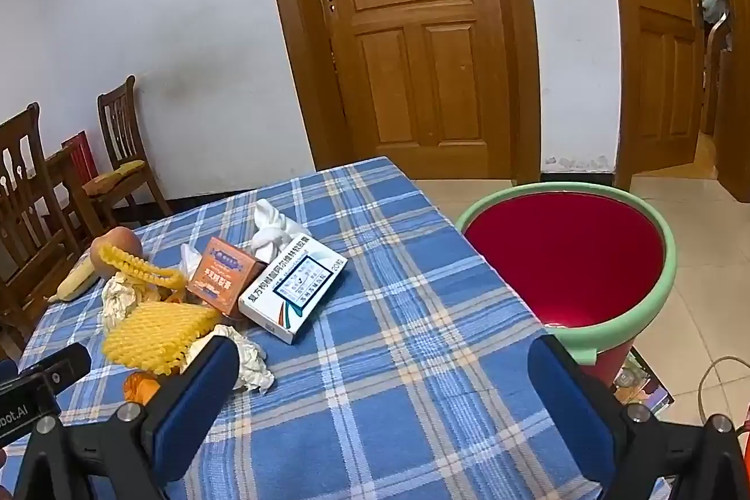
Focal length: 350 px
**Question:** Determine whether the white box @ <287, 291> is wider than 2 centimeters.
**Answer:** Yes

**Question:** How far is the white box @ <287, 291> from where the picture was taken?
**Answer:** 25.7 centimeters

